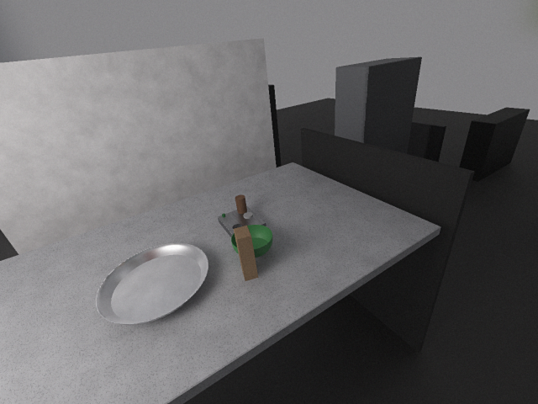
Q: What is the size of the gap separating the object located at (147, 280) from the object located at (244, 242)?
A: 8.0 cm
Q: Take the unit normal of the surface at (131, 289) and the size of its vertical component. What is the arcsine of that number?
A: 90 deg
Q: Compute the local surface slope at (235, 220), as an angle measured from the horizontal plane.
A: 1 deg
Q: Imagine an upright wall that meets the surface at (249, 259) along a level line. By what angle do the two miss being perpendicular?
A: 90 deg
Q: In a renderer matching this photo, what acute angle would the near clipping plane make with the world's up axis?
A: 29 deg
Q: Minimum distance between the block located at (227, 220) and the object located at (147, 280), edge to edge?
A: 10.2 cm
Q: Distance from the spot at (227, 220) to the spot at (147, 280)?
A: 29.1 cm
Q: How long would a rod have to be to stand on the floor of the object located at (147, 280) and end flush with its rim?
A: 2.3 cm
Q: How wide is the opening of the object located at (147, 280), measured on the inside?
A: 25.9 cm
